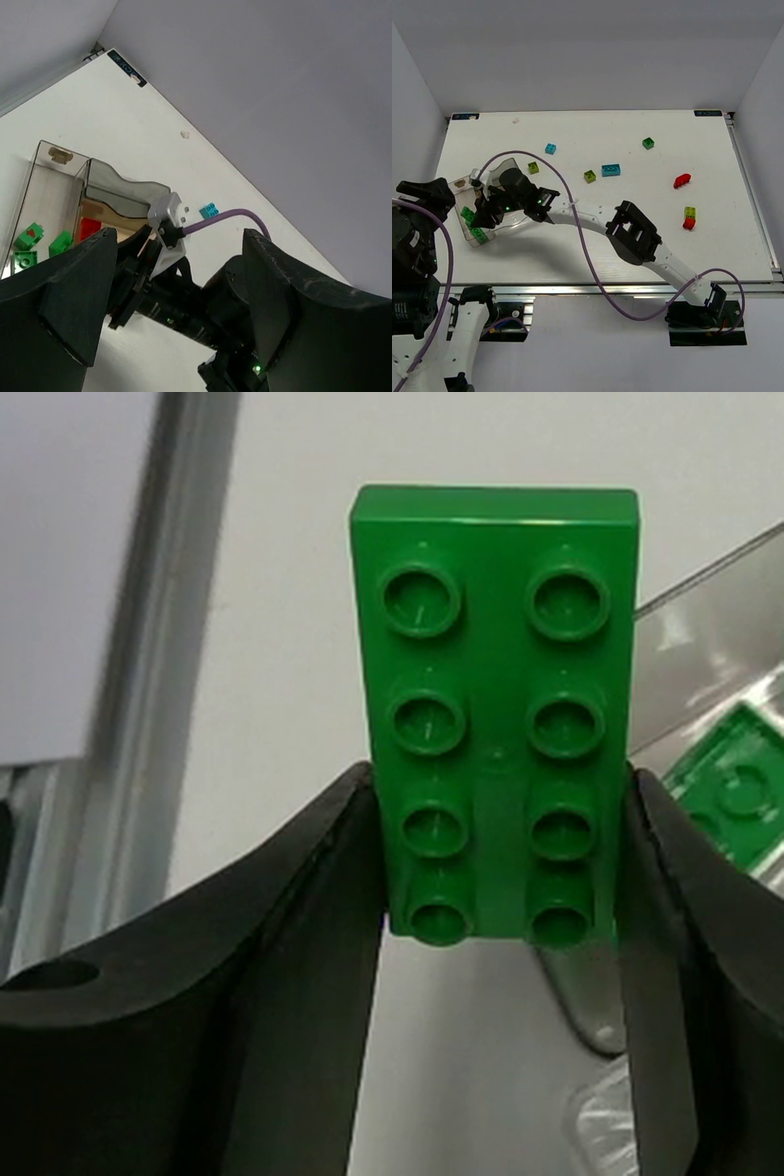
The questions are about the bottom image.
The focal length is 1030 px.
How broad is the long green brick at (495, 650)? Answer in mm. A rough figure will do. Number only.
31
